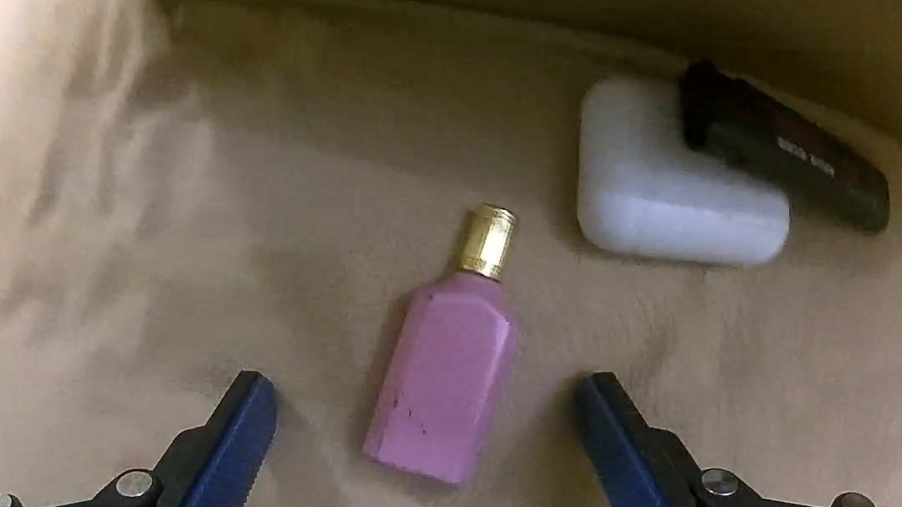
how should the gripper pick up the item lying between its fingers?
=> Close gently on the two long sides of the body and keep off the cap.
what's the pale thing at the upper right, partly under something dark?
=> It's a smooth white object with rounded corners, like a small case or container.
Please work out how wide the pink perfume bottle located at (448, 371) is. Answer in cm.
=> 2.4 cm
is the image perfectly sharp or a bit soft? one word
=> Soft
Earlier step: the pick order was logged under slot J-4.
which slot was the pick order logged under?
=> It was logged under slot J-4.
